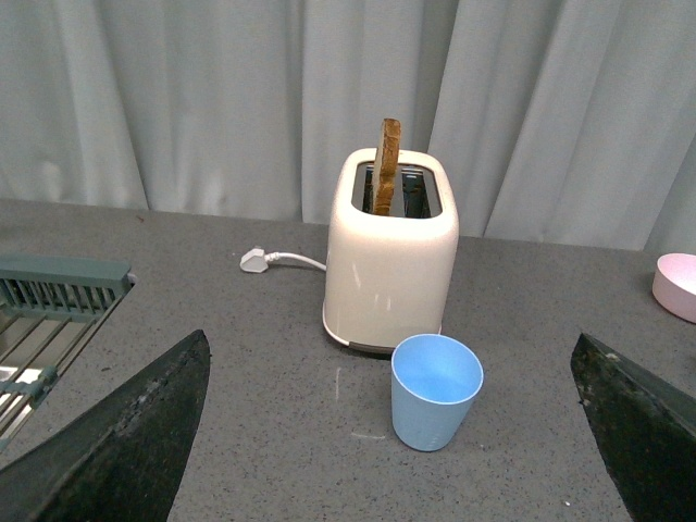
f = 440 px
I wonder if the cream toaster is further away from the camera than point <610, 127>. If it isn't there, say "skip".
no
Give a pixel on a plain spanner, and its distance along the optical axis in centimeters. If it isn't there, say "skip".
skip
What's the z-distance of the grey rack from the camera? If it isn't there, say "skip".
59.5 centimeters.
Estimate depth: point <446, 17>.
Depth: 57.1 centimeters.
